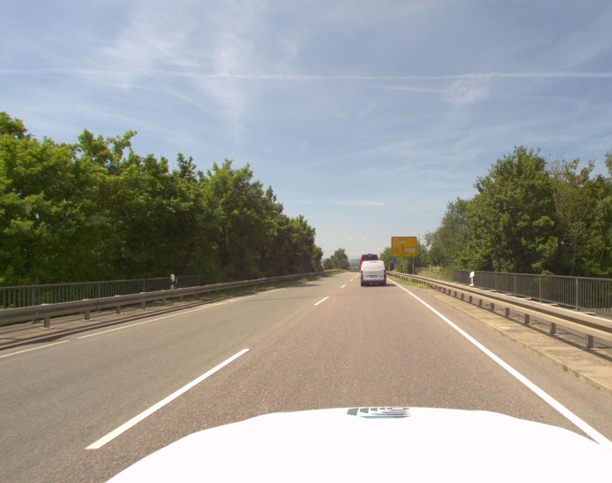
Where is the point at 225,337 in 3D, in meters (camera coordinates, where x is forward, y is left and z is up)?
(8.82, 1.73, -2.12)

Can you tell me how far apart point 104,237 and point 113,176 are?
309 centimetres

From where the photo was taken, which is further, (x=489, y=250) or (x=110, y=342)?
(x=489, y=250)

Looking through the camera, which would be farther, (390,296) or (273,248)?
(273,248)

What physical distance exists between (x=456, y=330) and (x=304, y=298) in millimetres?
11103

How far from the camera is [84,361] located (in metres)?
7.02

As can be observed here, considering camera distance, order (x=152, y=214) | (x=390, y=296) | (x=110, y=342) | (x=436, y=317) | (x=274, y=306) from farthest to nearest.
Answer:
(x=152, y=214) > (x=390, y=296) > (x=274, y=306) > (x=436, y=317) > (x=110, y=342)

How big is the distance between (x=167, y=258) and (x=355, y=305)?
13.0m

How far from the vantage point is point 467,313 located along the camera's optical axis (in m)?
10.5

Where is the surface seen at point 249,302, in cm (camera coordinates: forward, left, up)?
(1772, 242, -275)

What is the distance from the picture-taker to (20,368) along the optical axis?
22.4 feet

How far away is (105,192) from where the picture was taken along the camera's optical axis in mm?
19576

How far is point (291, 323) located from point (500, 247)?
15.9 meters

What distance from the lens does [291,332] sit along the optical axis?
8828 mm

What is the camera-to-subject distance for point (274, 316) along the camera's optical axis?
39.9 ft

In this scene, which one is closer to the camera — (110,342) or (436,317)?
(110,342)

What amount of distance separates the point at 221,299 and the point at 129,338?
10105 millimetres

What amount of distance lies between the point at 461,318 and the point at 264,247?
107ft

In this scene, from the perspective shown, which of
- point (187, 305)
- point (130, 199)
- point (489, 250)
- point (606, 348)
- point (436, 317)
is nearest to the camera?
point (606, 348)

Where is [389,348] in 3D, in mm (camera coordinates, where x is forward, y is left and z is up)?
(6689, -1541, -1933)

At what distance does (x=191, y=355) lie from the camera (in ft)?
22.9

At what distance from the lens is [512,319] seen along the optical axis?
8.91m

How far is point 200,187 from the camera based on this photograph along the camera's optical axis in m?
27.0
